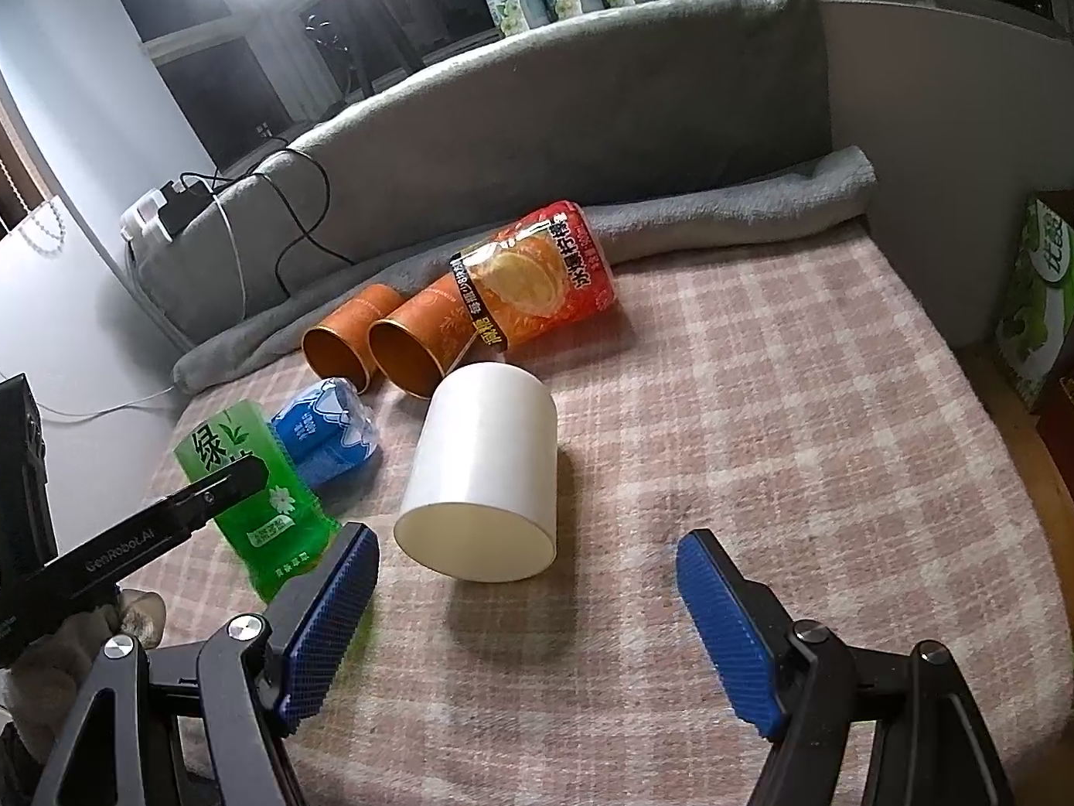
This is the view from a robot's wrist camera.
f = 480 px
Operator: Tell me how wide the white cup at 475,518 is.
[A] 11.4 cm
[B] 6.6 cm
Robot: [B]
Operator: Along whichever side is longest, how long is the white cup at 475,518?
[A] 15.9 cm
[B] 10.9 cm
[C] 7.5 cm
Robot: [B]
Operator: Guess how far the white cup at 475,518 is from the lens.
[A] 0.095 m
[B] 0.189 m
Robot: [B]
